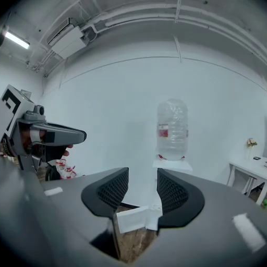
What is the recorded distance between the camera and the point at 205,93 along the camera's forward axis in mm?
642

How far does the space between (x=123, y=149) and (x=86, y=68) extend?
5.408ft

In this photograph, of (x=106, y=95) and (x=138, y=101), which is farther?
(x=106, y=95)

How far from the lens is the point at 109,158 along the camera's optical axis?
0.956 meters

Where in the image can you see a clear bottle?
(172, 131)

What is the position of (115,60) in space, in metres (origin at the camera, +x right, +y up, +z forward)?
(-0.317, 1.158, 0.970)

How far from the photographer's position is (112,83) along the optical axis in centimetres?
96.4

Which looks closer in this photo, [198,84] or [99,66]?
[198,84]

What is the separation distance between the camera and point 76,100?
1.166 m

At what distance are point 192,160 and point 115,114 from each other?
102.8 cm

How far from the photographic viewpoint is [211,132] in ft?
2.078

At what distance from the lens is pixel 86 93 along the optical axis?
3.612 ft

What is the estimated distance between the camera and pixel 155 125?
81.0 cm

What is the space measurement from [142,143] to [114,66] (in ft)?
3.946

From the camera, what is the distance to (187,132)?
0.516 meters

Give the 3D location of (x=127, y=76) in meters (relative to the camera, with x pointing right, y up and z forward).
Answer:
(-0.101, 0.754, 0.908)

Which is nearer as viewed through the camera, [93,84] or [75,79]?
[93,84]

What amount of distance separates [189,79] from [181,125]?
69.5 centimetres
